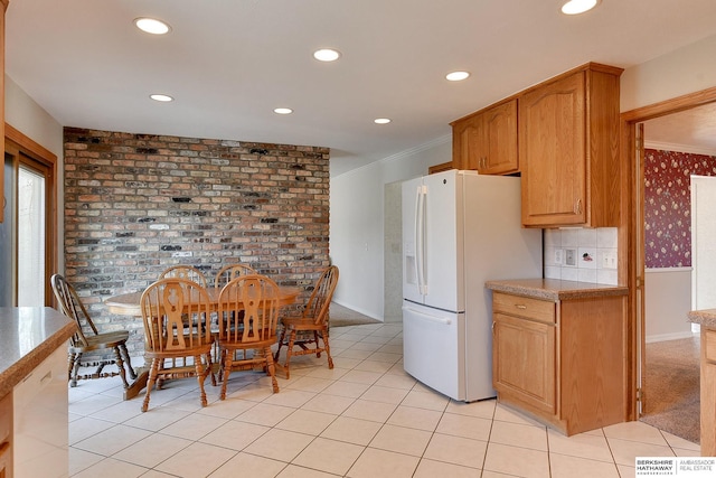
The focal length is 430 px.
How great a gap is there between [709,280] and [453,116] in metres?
4.23

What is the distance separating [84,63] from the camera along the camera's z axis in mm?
2570

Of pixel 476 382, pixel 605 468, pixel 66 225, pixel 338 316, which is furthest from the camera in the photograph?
pixel 338 316

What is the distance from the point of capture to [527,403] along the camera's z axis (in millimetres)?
2779

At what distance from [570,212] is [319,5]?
196cm

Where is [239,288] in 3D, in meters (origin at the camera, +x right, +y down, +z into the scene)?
(-1.04, 0.43, 3.75)

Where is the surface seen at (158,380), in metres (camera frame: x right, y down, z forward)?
(-1.62, 1.14, 3.45)

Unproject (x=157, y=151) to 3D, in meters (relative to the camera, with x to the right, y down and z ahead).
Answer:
(-2.10, -0.91, 4.45)

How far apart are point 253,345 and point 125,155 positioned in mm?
2556

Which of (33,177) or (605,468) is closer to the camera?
(605,468)

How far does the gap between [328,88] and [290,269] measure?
8.07 ft

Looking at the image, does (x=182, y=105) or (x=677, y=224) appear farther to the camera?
(x=677, y=224)

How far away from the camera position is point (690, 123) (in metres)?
3.91

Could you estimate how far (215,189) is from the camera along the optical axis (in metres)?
4.64

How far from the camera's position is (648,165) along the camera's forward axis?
15.9 ft

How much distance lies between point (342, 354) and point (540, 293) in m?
2.37

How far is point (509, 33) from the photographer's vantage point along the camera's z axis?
2.21 metres

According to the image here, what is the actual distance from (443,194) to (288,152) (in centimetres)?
240

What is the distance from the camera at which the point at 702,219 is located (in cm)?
535

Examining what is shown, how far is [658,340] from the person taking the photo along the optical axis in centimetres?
492

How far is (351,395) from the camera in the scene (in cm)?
323

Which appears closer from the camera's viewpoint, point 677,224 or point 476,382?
point 476,382

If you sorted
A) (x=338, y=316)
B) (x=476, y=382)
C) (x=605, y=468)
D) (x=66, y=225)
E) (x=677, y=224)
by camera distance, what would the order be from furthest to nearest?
(x=338, y=316) > (x=677, y=224) > (x=66, y=225) > (x=476, y=382) > (x=605, y=468)
